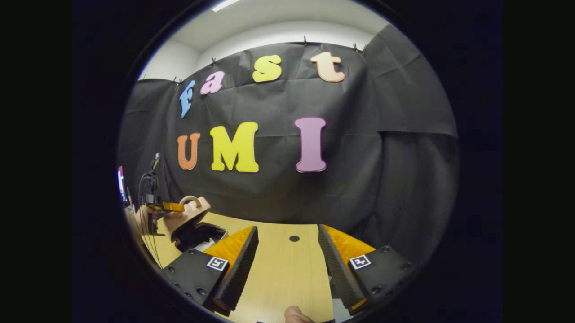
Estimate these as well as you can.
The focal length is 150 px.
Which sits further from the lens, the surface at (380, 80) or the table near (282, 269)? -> surface at (380, 80)
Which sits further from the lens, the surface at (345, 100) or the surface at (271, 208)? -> surface at (271, 208)
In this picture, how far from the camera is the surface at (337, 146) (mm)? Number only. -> 737
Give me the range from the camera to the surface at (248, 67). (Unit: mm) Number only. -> 734
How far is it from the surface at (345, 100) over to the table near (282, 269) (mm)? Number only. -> 1013
